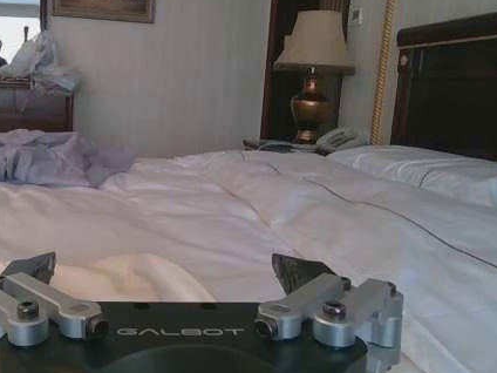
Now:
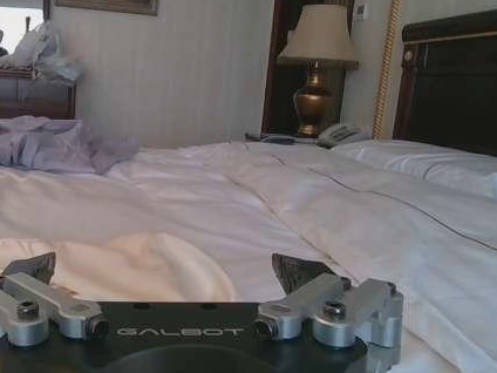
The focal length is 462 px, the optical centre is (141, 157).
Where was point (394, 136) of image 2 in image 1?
[392, 141]
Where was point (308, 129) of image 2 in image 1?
[306, 135]
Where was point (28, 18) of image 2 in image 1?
[26, 27]
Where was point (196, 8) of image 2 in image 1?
[192, 16]
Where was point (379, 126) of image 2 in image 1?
[377, 131]
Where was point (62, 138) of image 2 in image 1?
[57, 152]
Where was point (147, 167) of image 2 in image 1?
[143, 178]
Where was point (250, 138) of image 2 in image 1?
[248, 146]
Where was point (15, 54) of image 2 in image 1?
[13, 65]
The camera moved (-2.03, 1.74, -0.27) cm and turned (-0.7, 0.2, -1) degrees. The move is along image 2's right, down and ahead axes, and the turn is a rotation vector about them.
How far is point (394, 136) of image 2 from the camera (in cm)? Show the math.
Match in image 1: (392, 141)
Lens distortion: small
Corrected for the turn = (392, 141) rotated by (0.7, -0.2, 1) degrees = (390, 140)
Disparity in x = 390 - 394 = -4 px, too small to triangulate
Depth by eye ≈ 211.5 cm
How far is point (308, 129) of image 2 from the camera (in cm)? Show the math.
Match in image 1: (306, 135)
Lens distortion: small
Corrected for the turn = (306, 135) rotated by (0.7, -0.2, 1) degrees = (305, 132)
Disparity in x = 305 - 308 = -3 px, too small to triangulate
Depth by eye ≈ 257.0 cm
